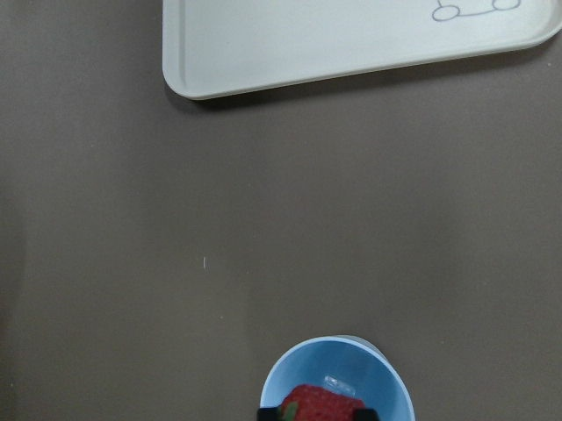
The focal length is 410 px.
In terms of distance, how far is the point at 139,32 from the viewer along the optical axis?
0.369m

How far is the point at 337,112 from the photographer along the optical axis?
0.310 meters

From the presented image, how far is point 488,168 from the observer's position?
0.278 metres

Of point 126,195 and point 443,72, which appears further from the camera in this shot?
point 126,195

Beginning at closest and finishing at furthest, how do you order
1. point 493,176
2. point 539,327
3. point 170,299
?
point 539,327, point 493,176, point 170,299

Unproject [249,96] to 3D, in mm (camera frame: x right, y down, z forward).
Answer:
(-26, -93, 332)

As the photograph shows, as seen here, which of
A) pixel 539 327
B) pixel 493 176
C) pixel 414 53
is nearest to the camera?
pixel 539 327

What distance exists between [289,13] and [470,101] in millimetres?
159

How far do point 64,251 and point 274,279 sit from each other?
0.625 feet

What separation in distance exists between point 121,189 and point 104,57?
5.08 inches

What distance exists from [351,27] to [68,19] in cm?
27.6

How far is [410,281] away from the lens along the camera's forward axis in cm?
27.9

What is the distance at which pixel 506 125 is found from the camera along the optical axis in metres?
0.279

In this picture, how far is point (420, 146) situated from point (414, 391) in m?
0.168

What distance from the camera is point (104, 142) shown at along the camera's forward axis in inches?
14.17

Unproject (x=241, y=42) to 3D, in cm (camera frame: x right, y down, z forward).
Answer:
(-3.4, -13.9, 33.9)

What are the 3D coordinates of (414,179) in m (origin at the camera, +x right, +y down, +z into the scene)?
(0.094, -0.021, 0.289)

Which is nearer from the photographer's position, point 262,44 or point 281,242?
point 281,242

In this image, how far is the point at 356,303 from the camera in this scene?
285 mm

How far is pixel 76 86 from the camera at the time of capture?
1.238 feet

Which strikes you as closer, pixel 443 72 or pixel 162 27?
pixel 443 72

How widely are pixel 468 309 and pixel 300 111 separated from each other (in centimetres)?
18.6

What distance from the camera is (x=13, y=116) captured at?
0.391m
